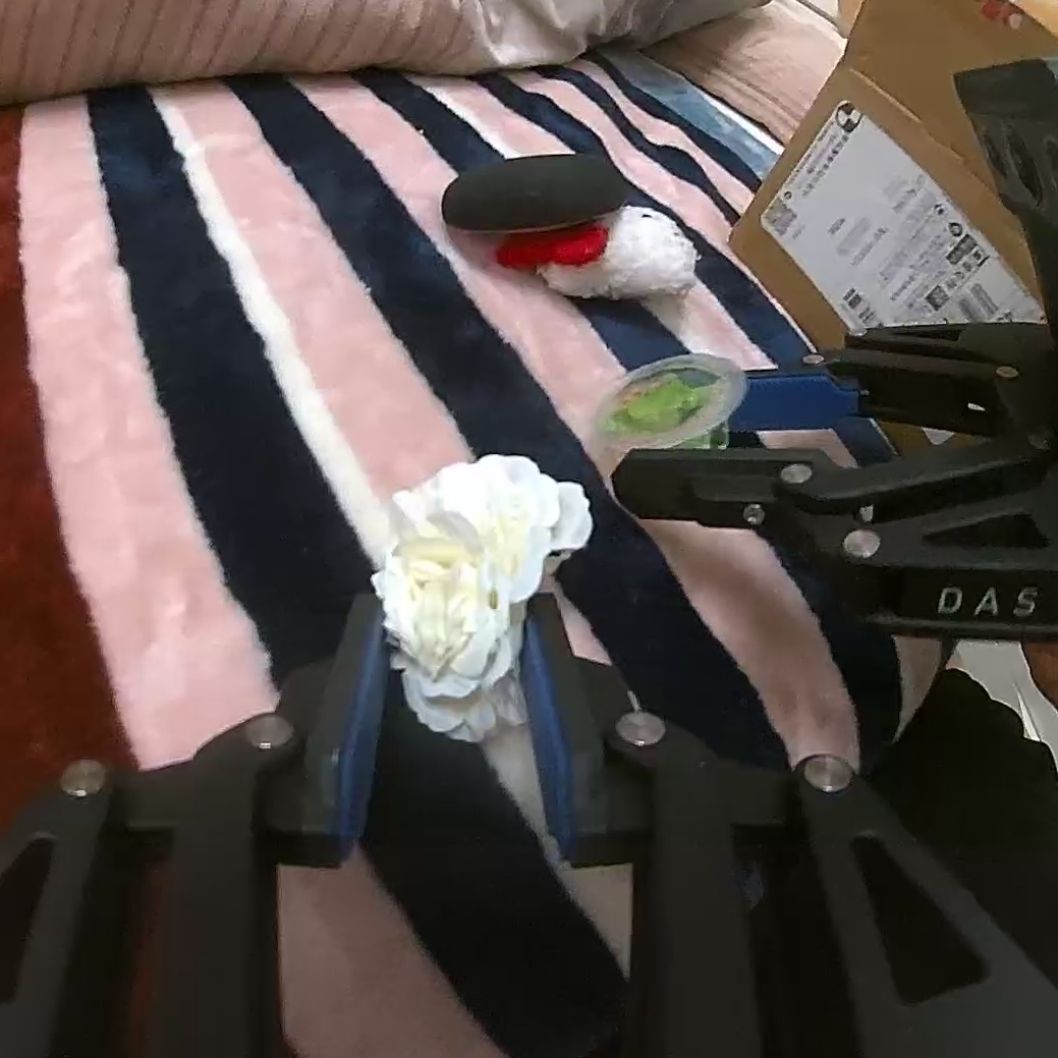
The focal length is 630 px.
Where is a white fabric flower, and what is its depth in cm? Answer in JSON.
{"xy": [474, 565], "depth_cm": 11.3}
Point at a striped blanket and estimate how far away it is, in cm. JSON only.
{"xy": [49, 372], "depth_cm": 14.1}
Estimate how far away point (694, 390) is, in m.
0.17
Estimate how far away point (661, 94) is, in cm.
40.0
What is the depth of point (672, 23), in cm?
38.3
